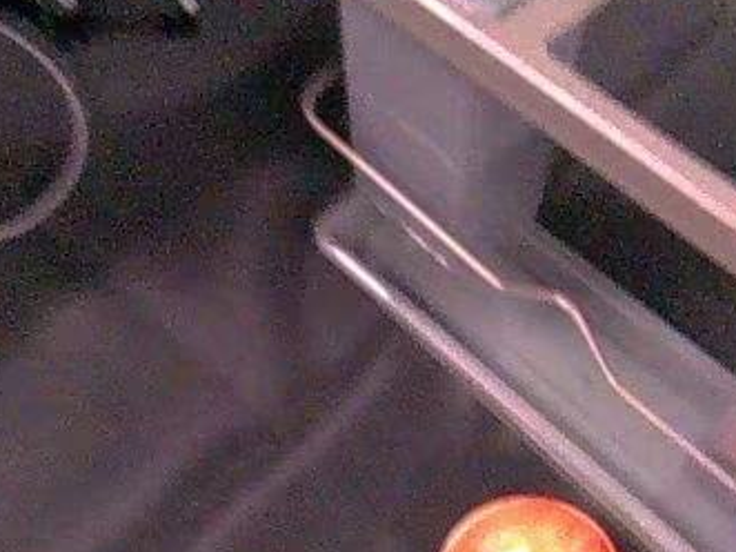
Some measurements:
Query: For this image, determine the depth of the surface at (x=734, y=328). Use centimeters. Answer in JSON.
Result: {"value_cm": 34.9}
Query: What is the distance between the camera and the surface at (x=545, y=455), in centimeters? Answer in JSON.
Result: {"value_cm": 31.3}
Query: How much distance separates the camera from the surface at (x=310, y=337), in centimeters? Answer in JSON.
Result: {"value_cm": 34.8}
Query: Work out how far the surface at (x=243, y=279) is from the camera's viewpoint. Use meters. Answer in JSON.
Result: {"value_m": 0.363}
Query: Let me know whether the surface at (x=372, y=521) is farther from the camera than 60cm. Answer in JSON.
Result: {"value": false}
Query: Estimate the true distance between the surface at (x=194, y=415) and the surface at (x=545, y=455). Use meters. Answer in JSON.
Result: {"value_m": 0.131}
